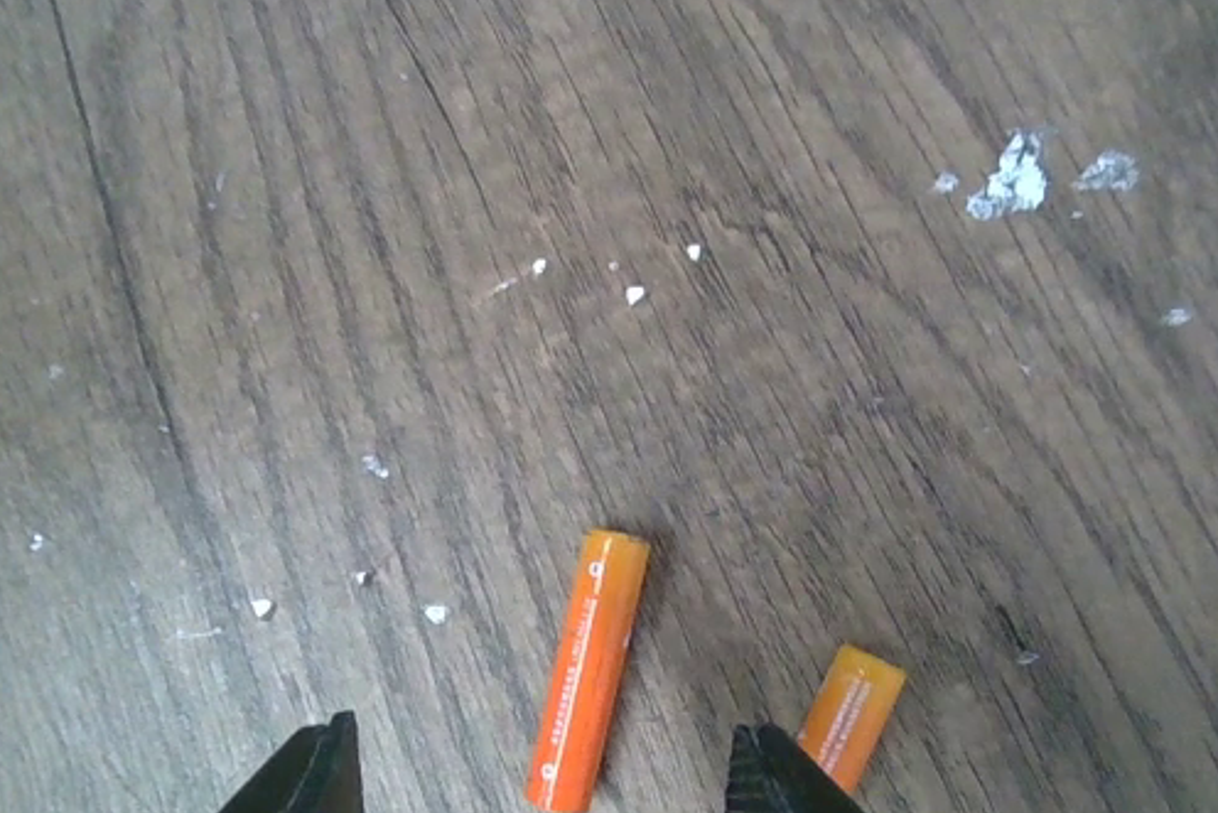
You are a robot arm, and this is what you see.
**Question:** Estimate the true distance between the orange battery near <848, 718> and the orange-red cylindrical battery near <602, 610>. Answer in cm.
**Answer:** 3.9 centimeters

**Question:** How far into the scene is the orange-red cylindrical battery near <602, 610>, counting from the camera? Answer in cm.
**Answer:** 14.4 centimeters

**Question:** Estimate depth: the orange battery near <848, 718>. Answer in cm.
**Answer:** 13.8 centimeters

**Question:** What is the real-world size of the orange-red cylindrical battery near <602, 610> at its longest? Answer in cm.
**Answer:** 4.2 centimeters

